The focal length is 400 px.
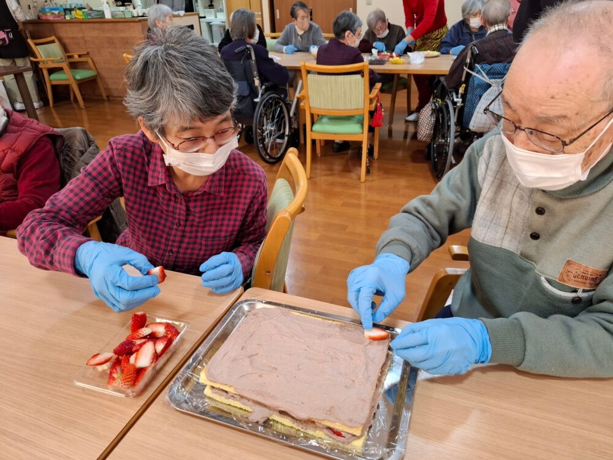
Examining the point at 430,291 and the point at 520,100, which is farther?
the point at 430,291

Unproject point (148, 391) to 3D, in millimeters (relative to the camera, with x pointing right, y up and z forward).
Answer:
(-291, -296, 729)

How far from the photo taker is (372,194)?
10.1 feet

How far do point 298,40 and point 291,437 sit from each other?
4.73 meters

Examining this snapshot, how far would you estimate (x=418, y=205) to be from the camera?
108 cm

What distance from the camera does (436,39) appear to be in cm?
455

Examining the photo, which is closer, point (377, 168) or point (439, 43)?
point (377, 168)

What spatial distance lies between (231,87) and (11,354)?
782 millimetres

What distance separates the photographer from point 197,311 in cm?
91

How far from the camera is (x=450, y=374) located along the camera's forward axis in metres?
0.74

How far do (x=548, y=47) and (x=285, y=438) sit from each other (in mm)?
803

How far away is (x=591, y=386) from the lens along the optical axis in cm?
72

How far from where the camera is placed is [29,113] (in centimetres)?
378

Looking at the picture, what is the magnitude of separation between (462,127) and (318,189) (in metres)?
1.24

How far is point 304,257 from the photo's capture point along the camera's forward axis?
2391 mm

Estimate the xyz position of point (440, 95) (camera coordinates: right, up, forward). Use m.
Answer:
(1.15, 1.15, 3.38)

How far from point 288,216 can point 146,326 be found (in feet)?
1.30

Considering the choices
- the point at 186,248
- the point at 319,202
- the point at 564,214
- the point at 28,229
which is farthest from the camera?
the point at 319,202

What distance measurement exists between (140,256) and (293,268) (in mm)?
1371

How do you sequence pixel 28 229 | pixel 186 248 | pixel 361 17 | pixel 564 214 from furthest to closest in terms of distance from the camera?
pixel 361 17 > pixel 186 248 > pixel 28 229 > pixel 564 214

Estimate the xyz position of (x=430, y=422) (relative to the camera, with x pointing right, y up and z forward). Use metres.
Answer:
(0.21, -0.32, 0.67)

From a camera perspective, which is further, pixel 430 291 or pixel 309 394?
pixel 430 291

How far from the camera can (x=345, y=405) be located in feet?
2.18
